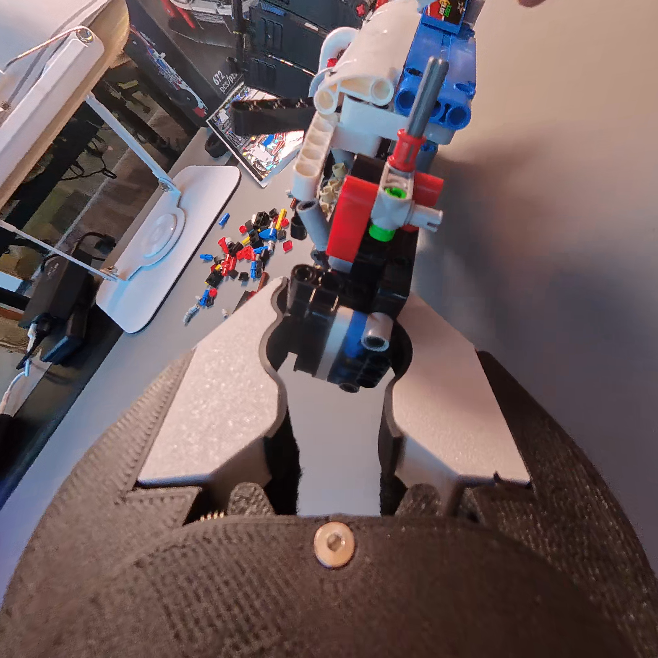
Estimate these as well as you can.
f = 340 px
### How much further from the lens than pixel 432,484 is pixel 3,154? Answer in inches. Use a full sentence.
Along the optical axis, pixel 3,154 lies beyond pixel 432,484 by 7.7 in.

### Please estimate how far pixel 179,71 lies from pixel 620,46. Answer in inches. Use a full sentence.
Pixel 179,71 and pixel 620,46 are 18.6 in apart.

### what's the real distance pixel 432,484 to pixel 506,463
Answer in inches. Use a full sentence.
Going straight from pixel 432,484 to pixel 506,463 covers 0.6 in.

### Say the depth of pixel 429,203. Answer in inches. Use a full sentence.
Along the camera's viewing axis, pixel 429,203 is 3.5 in out.

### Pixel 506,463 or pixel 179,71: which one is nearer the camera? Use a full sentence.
Checking pixel 506,463 against pixel 179,71, the one with less depth is pixel 506,463.

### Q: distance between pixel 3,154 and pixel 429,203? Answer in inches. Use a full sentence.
The distance of pixel 3,154 from pixel 429,203 is about 13.5 in.

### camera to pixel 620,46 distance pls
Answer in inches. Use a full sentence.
The camera sees pixel 620,46 at a depth of 7.8 in.

